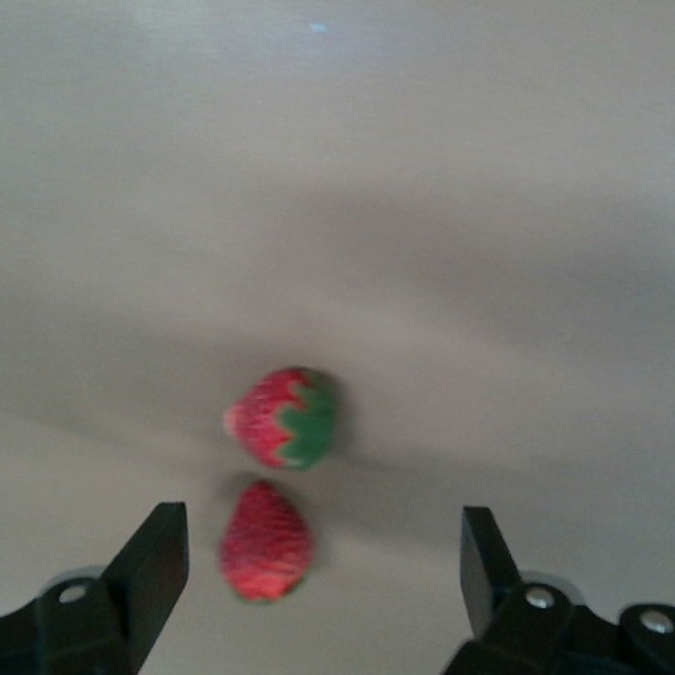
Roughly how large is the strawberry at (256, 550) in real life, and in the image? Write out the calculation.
True span ~ 3.1 cm
Edge pixels: (227, 580), (296, 511)
Span in the image = sqrt((296 - 227)**2 + (580 - 511)**2) = 98 px
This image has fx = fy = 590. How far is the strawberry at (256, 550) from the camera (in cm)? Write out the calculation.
Distance = focal length * true span / span in the image = 590 * 3.1 / 98 = 18.7 cm
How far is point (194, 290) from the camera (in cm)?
19.0
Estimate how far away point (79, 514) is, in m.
0.221
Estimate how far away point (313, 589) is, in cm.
22.6
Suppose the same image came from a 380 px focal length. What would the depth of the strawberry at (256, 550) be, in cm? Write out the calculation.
Distance = focal length * true span / span in the image = 380 * 3.1 / 98 = 12.0 cm
